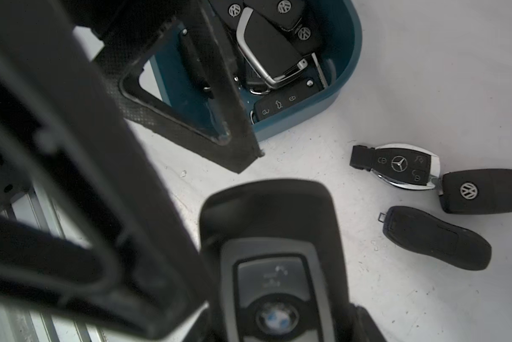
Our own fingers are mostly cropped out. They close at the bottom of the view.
is the car key at [406, 166] more right than the gripper fingers
True or false?
Answer:
True.
is it lined up with the plain fob at [414, 229] within 5.1 centimetres or not
True or false?
Answer:
False.
Along the line the hand is pointing, how far ahead of the fingertips does the car key at [406, 166] lie, in centimeters?
Answer:
15.9 centimetres.
